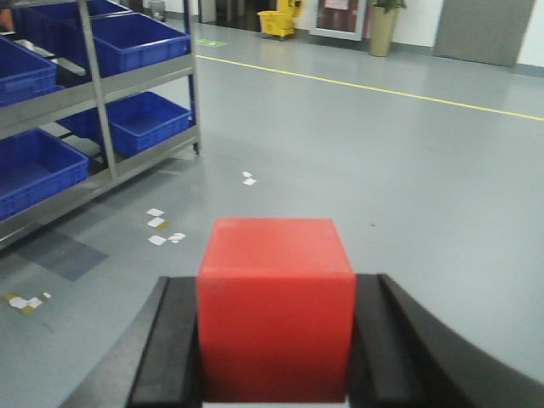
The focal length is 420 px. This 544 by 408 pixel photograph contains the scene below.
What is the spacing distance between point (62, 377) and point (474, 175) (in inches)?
83.63

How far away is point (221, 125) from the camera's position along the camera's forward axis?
2821 mm

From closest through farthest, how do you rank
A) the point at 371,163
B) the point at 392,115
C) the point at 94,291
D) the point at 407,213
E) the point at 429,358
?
the point at 429,358
the point at 94,291
the point at 407,213
the point at 371,163
the point at 392,115

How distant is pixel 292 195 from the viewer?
6.795ft

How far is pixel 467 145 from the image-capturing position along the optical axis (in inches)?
104.68

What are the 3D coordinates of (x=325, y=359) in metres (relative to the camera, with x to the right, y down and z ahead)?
(0.011, 0.035, 0.086)

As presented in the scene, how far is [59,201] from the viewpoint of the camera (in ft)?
5.57

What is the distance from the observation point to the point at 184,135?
224.4 centimetres

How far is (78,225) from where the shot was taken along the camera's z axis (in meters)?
1.80

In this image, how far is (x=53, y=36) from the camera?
1.81 meters

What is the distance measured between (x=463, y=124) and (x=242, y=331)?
3.23 metres

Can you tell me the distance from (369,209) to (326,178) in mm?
333

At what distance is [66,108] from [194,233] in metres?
0.69

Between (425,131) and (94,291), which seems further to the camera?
(425,131)

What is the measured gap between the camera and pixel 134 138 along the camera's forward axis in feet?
6.37

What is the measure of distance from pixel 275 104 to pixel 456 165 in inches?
55.15

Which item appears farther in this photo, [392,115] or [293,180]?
[392,115]

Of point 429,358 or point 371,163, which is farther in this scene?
point 371,163

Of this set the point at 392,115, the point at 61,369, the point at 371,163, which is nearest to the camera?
the point at 61,369

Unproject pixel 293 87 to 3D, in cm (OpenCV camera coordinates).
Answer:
(18.7, -87.4, 359.5)

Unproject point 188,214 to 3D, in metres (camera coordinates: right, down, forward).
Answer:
(-0.377, 0.112, 1.898)

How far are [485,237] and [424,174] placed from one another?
0.57 m

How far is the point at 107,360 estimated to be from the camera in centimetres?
8.0
